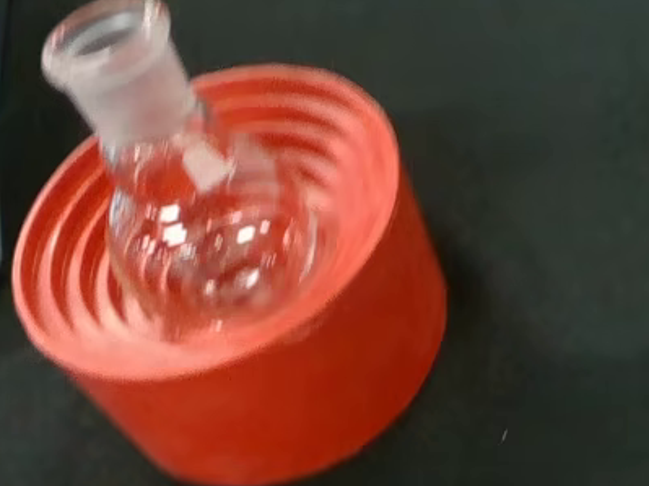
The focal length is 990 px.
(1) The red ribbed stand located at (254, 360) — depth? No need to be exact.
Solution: 19 centimetres
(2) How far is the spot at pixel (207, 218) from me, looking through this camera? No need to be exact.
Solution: 22 centimetres
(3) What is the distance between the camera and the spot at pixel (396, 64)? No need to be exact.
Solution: 32 centimetres
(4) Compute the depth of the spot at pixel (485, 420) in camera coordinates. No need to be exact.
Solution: 22 centimetres
